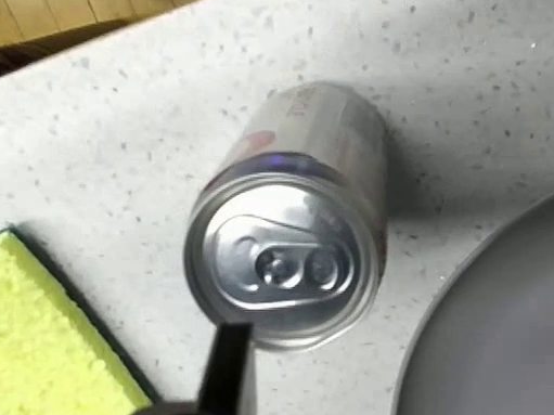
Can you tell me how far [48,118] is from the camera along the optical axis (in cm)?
32.5

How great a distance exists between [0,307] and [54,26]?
968 mm

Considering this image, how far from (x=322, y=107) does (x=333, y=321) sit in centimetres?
8.3

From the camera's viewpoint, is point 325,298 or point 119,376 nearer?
point 325,298

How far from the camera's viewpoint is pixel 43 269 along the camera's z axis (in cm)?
33.9

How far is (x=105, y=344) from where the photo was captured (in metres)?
0.347

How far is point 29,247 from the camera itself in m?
0.346

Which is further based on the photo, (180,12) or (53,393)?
(53,393)

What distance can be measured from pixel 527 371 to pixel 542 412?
2.3 cm

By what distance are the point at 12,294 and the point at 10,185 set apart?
4.5 centimetres

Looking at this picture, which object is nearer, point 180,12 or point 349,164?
point 349,164

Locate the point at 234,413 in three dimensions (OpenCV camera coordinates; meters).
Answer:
(-0.007, 0.033, 0.126)

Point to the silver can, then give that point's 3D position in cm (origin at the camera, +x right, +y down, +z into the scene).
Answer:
(293, 214), at (0.5, 0.2, 21.2)

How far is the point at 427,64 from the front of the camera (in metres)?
0.298

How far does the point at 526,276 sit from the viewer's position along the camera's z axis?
0.316m

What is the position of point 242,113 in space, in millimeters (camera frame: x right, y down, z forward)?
(-13, -36, 312)

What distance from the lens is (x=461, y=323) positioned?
32.8 cm

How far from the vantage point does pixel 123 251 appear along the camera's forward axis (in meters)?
0.341

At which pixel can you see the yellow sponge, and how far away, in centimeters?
[20,346], 34.2 centimeters

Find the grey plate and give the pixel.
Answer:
(541, 389)
